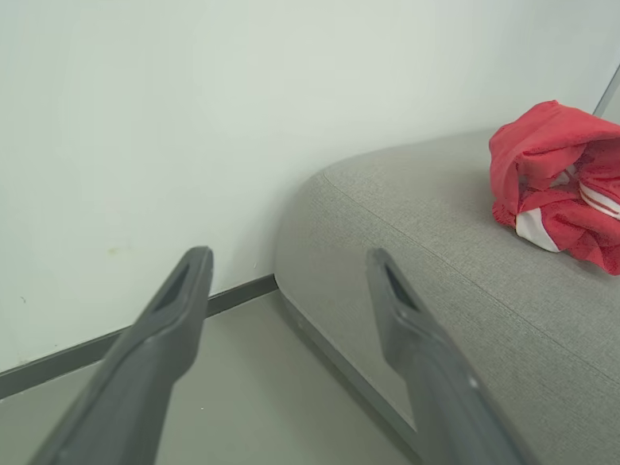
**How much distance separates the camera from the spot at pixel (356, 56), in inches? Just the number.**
24.3

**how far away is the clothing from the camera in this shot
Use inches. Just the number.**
18.1

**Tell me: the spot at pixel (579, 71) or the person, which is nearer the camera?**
Can't see any person.

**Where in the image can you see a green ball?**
Not in this picture.

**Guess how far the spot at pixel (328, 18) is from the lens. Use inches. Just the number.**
21.5

